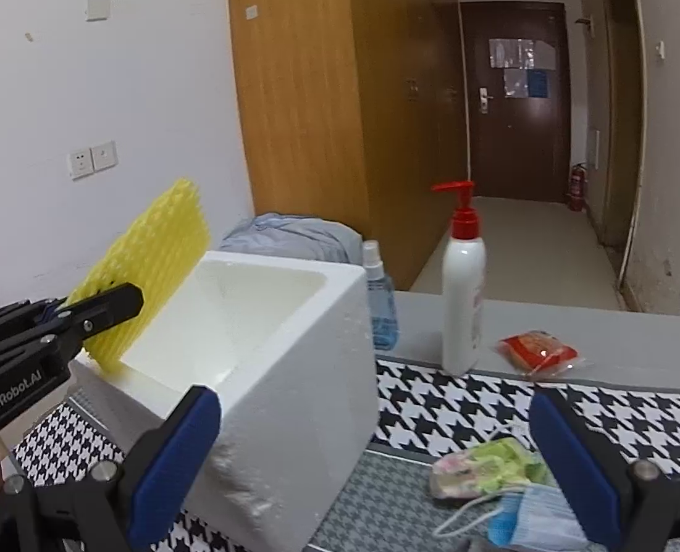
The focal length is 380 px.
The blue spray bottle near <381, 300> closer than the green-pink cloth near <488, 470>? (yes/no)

no

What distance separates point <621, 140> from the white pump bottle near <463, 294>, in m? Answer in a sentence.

A string stretched from point <621, 140> to the white pump bottle near <463, 294> would measure 2.491 m.

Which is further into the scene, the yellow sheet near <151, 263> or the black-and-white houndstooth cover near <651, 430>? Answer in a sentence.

When the yellow sheet near <151, 263> and the black-and-white houndstooth cover near <651, 430> are compared by camera distance, the farther is the black-and-white houndstooth cover.

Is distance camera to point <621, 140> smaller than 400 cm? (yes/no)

yes

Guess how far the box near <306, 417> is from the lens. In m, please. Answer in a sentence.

The range from the camera to the box near <306, 417> is 0.211 m.

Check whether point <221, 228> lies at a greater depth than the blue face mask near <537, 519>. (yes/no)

yes

